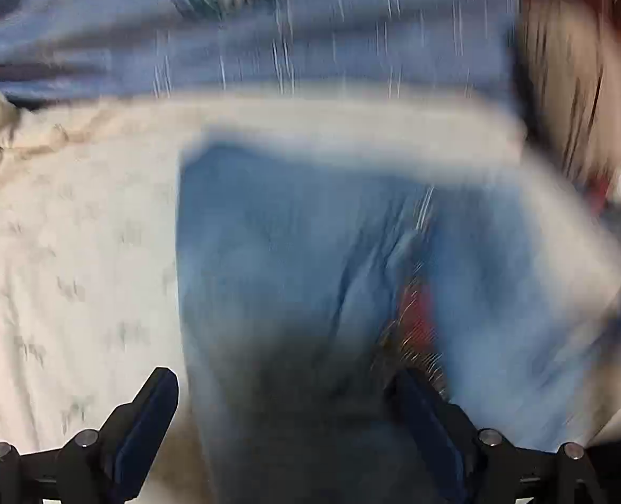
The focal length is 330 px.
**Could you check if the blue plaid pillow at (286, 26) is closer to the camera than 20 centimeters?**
no

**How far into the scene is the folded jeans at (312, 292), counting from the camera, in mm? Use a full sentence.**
The depth of the folded jeans at (312, 292) is 147 millimeters.

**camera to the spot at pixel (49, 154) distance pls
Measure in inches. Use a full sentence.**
The spot at pixel (49, 154) sits 10.0 inches from the camera.

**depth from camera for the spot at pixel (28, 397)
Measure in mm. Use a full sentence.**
The spot at pixel (28, 397) has a depth from the camera of 111 millimeters.

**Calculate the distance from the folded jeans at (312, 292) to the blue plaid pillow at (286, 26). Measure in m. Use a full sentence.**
The actual distance between the folded jeans at (312, 292) and the blue plaid pillow at (286, 26) is close to 0.381 meters.

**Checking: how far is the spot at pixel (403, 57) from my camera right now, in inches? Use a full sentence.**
The camera is separated from the spot at pixel (403, 57) by 16.1 inches.

